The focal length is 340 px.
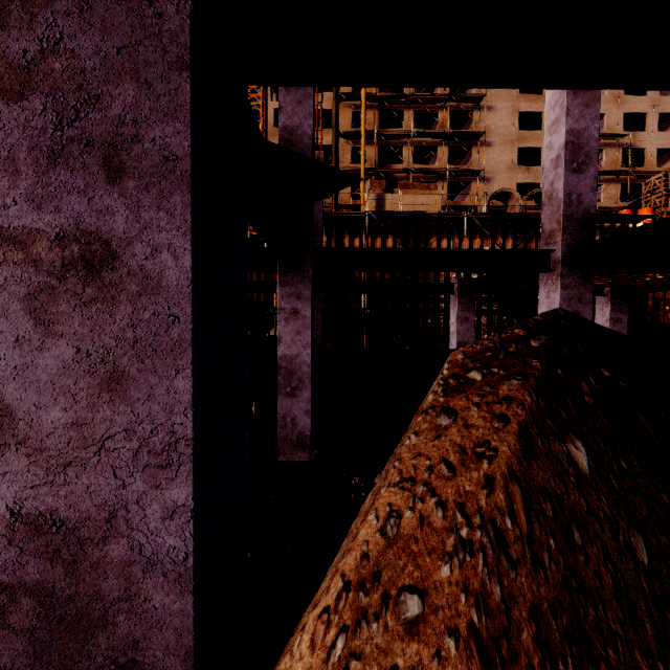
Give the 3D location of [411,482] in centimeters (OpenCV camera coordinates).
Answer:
(54, 104, 236)

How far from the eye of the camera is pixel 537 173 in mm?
38625

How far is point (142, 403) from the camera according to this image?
3.22 ft

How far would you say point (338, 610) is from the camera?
2.08 m

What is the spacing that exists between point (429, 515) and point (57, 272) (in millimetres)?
2281

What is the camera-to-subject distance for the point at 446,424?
2570mm

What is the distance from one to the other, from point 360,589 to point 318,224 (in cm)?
1019

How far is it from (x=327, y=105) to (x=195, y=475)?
151ft

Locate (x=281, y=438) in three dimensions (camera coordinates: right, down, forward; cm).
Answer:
(-97, 186, 604)

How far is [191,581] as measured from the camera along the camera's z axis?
3.29 feet

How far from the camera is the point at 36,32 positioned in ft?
3.10

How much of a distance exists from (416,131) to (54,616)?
4367cm

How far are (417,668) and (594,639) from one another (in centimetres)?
104

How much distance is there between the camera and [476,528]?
6.69ft

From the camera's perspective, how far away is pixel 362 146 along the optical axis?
119 ft

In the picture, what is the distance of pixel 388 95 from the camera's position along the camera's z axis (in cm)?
3694

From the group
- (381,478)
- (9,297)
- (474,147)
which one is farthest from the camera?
(474,147)

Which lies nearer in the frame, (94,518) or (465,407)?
(94,518)

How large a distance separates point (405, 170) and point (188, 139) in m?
40.9

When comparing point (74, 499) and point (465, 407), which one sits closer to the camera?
point (74, 499)

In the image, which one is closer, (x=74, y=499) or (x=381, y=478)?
(x=74, y=499)

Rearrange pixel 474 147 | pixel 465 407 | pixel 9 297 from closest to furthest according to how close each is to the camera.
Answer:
pixel 9 297 < pixel 465 407 < pixel 474 147

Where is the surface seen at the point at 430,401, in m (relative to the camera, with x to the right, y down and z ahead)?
(0.81, 0.56, 2.83)
